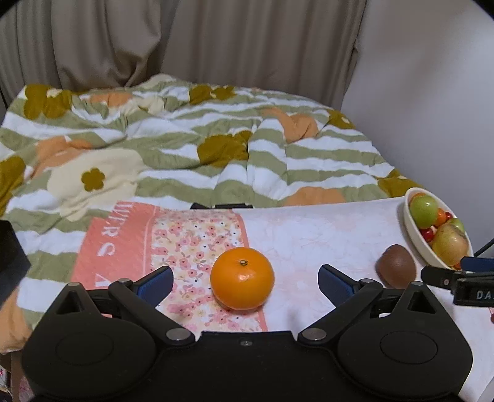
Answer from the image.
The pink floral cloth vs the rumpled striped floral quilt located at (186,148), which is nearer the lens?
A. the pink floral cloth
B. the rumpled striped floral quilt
A.

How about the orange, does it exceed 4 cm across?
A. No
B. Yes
B.

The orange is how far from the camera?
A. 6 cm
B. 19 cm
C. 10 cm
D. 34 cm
B.

